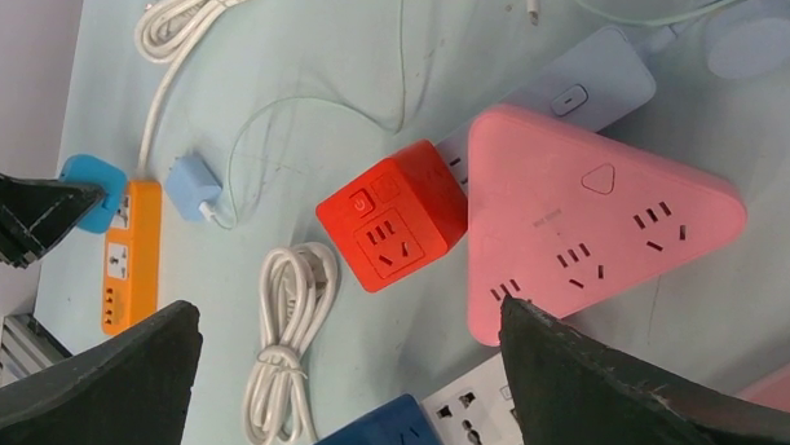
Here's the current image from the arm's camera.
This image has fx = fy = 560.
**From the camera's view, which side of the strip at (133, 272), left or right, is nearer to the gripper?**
right

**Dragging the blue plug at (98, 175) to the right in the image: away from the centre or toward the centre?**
toward the centre

